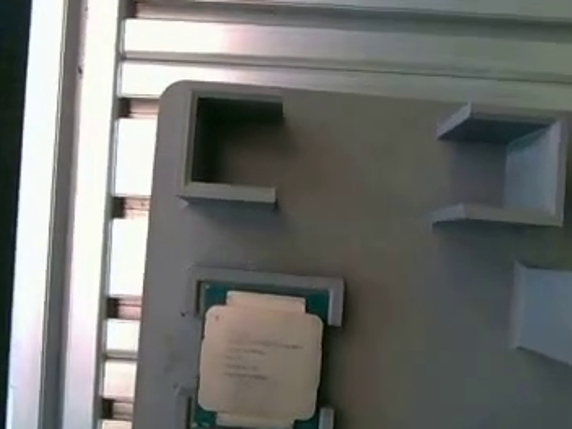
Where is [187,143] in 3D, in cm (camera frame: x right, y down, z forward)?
(-3.2, -2.3, 21.0)

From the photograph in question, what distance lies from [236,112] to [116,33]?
6.4cm

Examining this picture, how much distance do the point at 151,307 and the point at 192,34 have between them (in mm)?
109

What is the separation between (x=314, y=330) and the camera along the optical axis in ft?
0.763

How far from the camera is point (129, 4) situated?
0.258 meters

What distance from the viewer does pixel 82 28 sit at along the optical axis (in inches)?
10.17

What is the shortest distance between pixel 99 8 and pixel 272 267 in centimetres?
12.4

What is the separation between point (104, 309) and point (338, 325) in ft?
0.305

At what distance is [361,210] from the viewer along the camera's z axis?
0.249 metres

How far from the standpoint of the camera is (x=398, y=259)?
249 millimetres

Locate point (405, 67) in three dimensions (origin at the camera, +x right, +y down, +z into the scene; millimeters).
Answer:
(47, -58, 259)

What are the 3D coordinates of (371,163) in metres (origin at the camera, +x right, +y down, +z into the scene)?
(0.033, -0.020, 0.250)

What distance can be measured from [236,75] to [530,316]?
14.4 cm

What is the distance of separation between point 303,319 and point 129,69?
120 millimetres

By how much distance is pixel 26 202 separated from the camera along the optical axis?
0.251m

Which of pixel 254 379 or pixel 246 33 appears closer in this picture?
pixel 254 379

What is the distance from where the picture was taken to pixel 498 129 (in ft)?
0.749

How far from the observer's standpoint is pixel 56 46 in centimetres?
25.3

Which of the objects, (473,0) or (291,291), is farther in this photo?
(473,0)

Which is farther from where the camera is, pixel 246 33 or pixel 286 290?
pixel 246 33

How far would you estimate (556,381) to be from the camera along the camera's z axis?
0.822 ft
